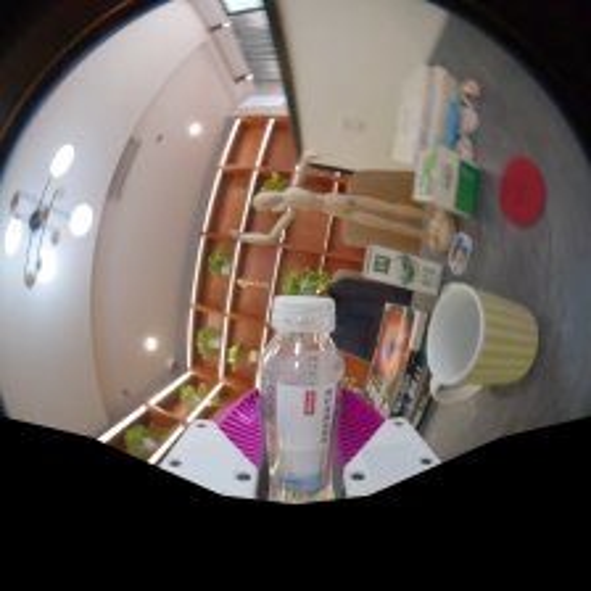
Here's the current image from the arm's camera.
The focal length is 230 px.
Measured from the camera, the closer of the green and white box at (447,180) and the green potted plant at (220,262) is the green and white box.
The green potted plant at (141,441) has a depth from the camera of 46 in.
